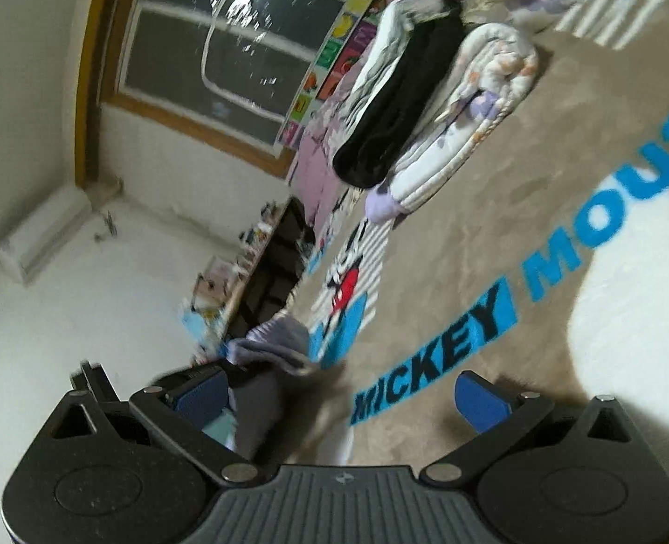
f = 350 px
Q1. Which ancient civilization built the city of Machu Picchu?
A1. The Inca civilization built Machu Picchu.

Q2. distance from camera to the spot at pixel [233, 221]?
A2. 2.35 meters or so.

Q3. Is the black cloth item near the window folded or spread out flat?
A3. It is folded.

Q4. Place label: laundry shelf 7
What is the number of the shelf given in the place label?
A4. Shelf 7

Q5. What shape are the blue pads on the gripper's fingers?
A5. Roughly rectangular

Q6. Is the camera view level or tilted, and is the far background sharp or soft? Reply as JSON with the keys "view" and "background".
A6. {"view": "tilted", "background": "soft"}

